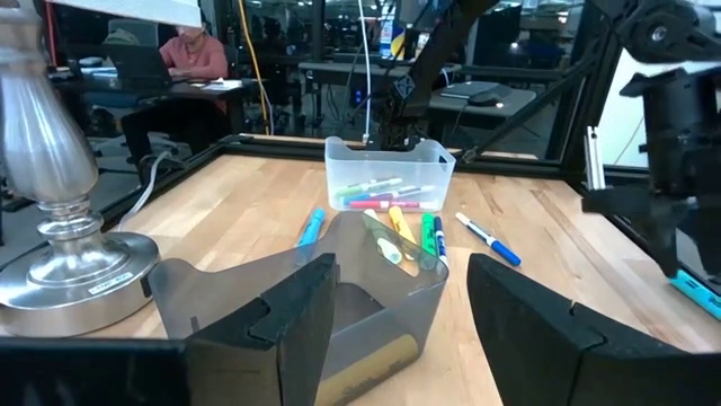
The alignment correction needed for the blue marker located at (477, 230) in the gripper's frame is 6 inches to the right and 6 inches down.
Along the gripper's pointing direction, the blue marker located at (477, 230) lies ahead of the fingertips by 14 inches.
